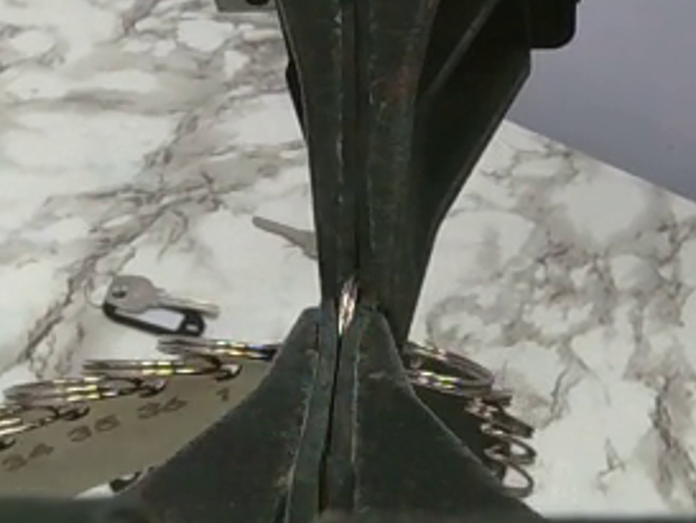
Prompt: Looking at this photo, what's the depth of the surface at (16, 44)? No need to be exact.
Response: Somewhere near 65 centimetres.

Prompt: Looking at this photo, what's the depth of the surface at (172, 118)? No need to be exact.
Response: Somewhere near 62 centimetres.

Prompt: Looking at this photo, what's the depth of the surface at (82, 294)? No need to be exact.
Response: Somewhere near 47 centimetres.

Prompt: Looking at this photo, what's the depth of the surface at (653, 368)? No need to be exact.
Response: Somewhere near 53 centimetres.

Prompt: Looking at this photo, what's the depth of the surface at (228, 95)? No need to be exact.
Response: Somewhere near 66 centimetres.

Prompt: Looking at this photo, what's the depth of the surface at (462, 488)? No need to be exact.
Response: Somewhere near 8 centimetres.

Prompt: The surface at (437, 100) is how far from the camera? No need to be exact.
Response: Roughly 17 centimetres.

